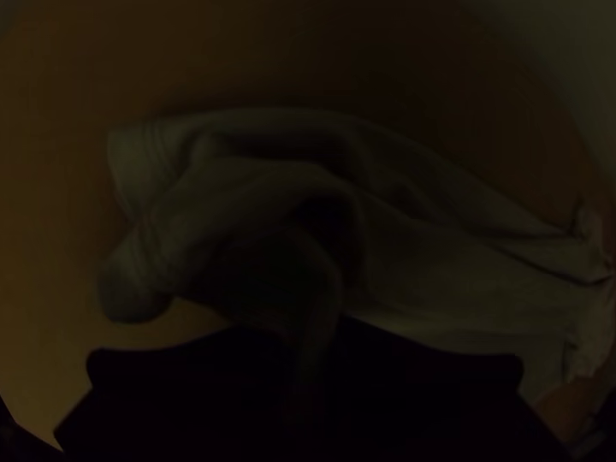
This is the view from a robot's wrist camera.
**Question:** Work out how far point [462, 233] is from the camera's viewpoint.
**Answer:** 14.3 cm

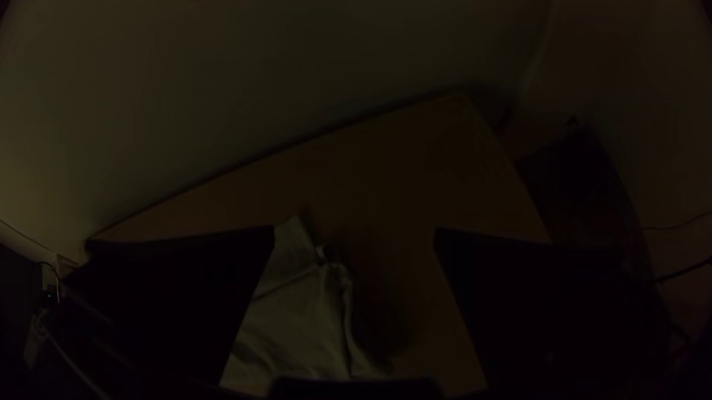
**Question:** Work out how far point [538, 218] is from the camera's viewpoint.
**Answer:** 30.3 cm

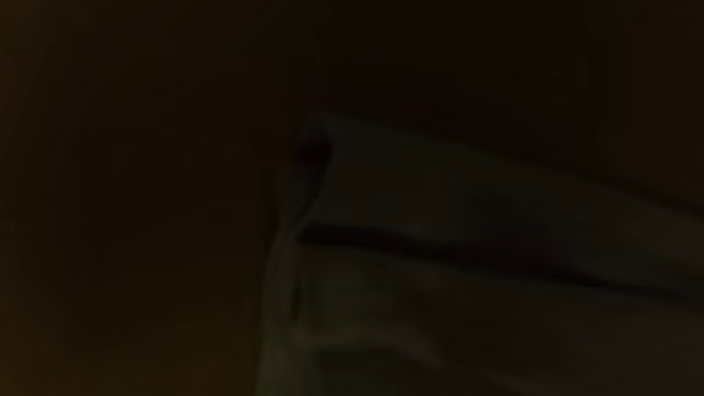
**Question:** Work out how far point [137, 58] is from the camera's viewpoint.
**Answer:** 15.7 cm

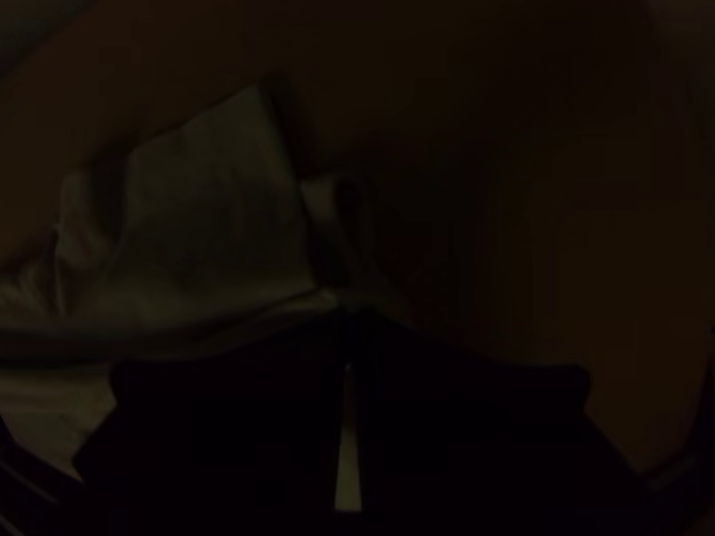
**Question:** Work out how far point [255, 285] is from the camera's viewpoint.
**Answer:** 12.6 cm

